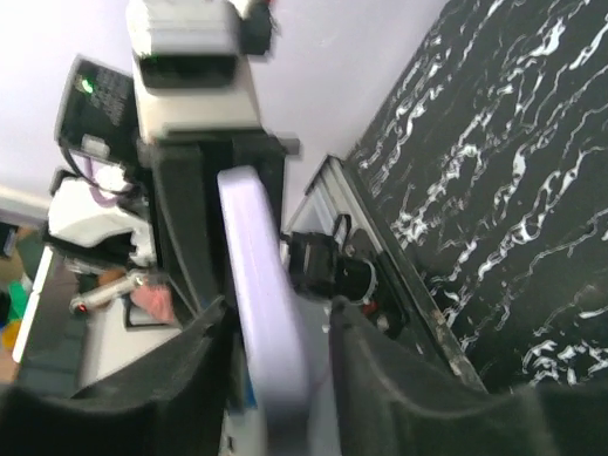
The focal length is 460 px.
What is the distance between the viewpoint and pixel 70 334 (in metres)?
2.52

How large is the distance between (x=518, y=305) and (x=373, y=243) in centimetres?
26.9

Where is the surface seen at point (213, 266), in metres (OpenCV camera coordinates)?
(-0.042, 0.018, 0.213)

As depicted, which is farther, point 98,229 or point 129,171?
point 98,229

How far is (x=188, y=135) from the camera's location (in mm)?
213

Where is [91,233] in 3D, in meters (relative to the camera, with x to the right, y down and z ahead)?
(-0.227, 0.006, 0.482)

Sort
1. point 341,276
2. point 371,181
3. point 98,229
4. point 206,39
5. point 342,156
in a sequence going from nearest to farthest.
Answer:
point 206,39
point 98,229
point 341,276
point 371,181
point 342,156

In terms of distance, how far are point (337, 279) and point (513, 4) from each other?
402mm

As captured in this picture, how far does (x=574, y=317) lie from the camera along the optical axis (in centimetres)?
39.9

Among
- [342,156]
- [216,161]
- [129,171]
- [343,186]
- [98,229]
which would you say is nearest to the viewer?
[216,161]

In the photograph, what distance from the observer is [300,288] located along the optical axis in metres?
0.58

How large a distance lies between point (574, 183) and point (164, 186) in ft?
1.28

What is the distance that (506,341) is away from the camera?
448 mm

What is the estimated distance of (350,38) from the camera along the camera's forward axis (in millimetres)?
750

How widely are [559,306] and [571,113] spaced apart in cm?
19.1

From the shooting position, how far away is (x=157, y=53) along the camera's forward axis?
182 mm

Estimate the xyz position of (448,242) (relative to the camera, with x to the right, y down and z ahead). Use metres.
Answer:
(0.172, 0.017, 0.555)

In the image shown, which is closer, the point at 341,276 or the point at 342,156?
the point at 341,276

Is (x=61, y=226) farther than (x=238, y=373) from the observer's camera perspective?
Yes

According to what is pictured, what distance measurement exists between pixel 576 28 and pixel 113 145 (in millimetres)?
473

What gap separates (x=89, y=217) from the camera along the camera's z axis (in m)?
0.44

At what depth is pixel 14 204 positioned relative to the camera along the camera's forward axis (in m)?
0.77

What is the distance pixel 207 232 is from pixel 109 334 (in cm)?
273.0
